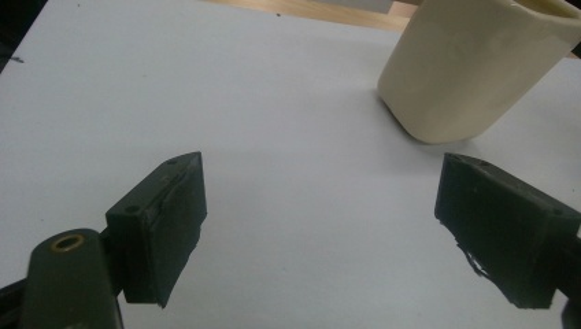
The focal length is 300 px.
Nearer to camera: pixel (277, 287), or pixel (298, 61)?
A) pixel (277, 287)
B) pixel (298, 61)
A
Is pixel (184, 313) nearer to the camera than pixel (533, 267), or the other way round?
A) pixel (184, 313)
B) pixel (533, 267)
B
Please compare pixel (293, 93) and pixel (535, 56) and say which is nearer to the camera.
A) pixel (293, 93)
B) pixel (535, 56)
B
